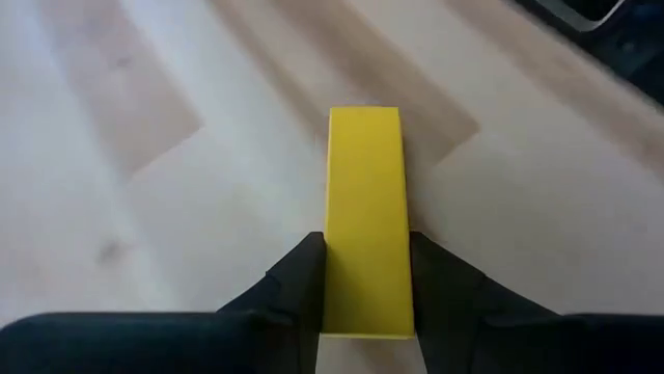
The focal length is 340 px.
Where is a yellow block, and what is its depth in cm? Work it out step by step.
Pixel: (364, 208)
Edge pixels: (368, 106), (368, 338)
Span in pixels = 338 − 106 = 232 px
Actual span ≈ 7.4 cm
Depth = focal length × actual span ÷ span in pixels = 340 × 7.4 ÷ 232 = 10.8 cm
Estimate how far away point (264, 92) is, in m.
0.14
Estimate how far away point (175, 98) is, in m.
0.15
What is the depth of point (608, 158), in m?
0.12
